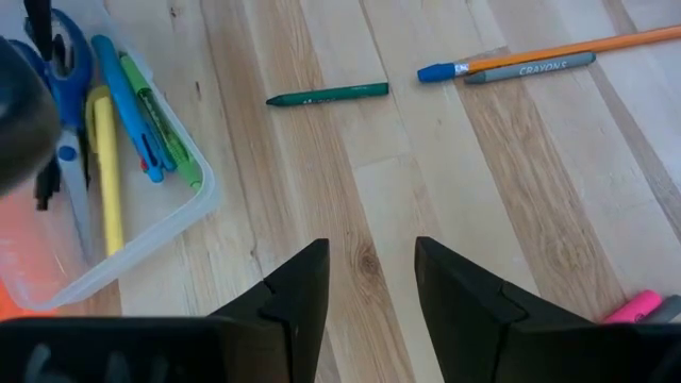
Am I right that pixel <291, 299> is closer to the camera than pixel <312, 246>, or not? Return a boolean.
True
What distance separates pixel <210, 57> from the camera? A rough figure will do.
Around 11 inches.
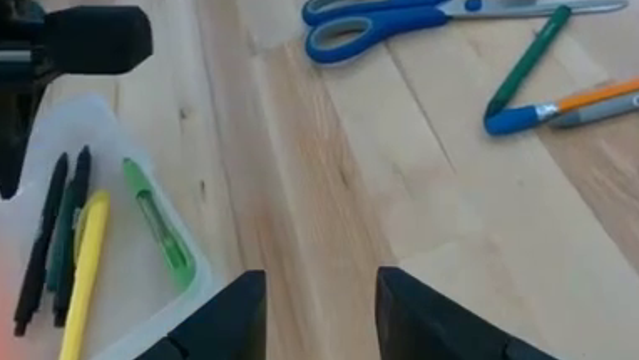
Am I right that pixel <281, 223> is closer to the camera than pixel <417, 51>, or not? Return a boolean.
True
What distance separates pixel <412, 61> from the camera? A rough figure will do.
Around 14 inches.
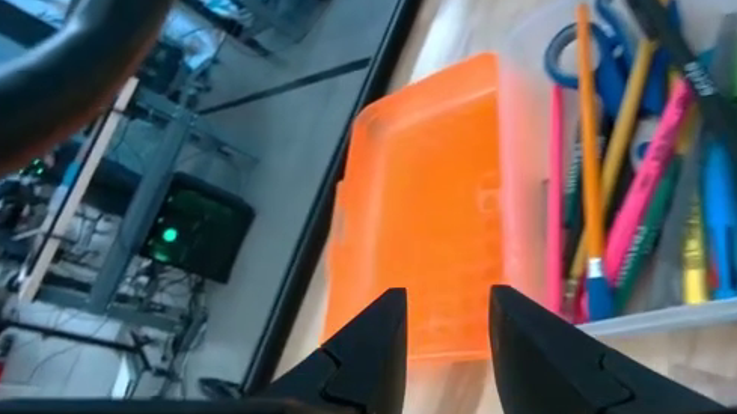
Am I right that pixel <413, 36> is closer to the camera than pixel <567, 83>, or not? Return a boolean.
False
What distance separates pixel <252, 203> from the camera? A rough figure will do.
Around 116 inches.
